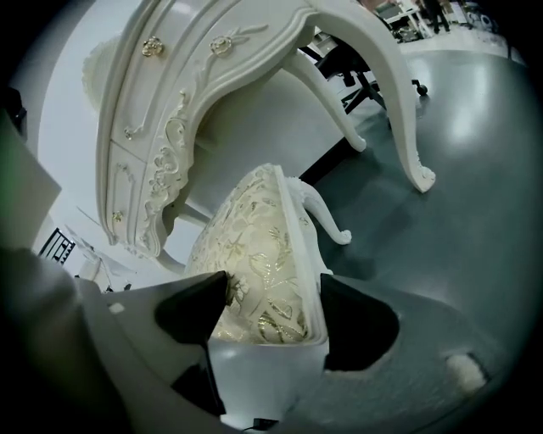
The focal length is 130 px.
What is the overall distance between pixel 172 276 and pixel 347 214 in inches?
31.98

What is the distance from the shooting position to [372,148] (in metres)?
0.518

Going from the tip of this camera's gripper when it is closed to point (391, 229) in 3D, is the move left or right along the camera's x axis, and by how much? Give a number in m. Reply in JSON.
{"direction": "right", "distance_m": 0.407}

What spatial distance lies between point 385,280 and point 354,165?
531 millimetres

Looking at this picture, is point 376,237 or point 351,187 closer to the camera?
point 376,237

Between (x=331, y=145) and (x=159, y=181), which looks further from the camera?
(x=331, y=145)

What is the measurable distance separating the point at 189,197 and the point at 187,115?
0.676m

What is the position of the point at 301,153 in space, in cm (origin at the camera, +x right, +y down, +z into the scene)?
(14.7, -30.7, 61.3)

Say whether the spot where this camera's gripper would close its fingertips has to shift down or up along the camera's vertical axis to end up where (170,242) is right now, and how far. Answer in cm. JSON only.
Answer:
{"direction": "down", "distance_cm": 18.6}

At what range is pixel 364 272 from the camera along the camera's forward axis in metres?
0.354

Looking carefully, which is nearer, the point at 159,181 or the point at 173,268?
the point at 159,181

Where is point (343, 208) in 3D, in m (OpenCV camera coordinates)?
(0.312, -0.023, 0.529)

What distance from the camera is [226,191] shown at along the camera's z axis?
0.715 meters

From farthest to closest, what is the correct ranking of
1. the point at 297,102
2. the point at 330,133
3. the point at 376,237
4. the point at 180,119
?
1. the point at 330,133
2. the point at 297,102
3. the point at 376,237
4. the point at 180,119

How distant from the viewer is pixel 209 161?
57.7 centimetres

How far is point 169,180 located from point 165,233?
232mm

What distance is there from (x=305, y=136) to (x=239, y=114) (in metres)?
0.315

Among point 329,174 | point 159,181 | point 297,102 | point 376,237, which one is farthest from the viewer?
point 329,174

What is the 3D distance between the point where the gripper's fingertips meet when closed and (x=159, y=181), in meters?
0.278

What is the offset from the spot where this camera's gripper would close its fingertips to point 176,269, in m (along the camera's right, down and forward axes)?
(-0.419, 0.193, 0.358)

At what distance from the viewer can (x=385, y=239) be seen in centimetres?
34.6

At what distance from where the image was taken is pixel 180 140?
0.570 ft

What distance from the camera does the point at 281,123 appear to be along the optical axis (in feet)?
1.667

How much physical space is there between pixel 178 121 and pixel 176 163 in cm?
7.6

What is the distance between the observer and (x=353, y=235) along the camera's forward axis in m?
0.443

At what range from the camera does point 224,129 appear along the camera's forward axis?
466mm

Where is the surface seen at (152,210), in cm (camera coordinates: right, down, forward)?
(-30.4, -0.7, 25.6)
